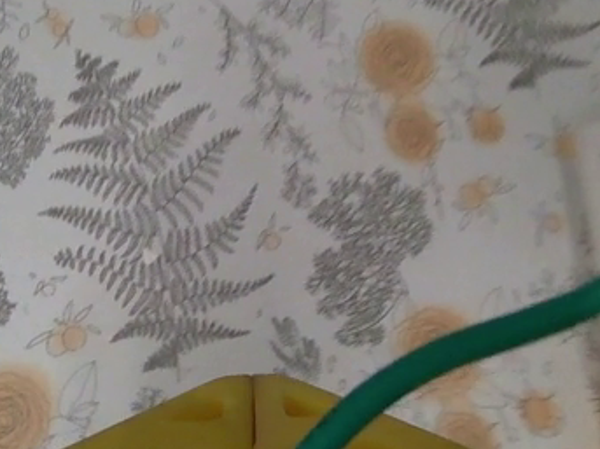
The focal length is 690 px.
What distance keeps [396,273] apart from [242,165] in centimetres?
9.0

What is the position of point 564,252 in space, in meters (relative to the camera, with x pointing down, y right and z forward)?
(0.013, 0.129, 0.350)

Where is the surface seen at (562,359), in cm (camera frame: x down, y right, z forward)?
(6.2, 12.3, 34.0)

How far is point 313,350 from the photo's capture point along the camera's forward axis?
32.1 cm

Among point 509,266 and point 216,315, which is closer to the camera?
point 216,315

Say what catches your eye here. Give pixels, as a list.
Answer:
- green cable [502, 332]

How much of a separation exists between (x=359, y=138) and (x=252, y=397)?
0.268 m

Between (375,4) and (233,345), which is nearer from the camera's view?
(233,345)

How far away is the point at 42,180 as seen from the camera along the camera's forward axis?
31.3 cm

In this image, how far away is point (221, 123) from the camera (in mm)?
332

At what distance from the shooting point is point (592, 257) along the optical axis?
0.351 metres

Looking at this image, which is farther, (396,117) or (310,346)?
(396,117)

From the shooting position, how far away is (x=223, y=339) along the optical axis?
0.315 m

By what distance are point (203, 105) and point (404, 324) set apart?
142 millimetres

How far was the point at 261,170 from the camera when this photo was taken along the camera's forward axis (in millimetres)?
331

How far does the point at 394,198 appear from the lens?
13.39 inches

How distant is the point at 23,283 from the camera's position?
11.98 inches

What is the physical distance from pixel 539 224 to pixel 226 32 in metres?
0.184
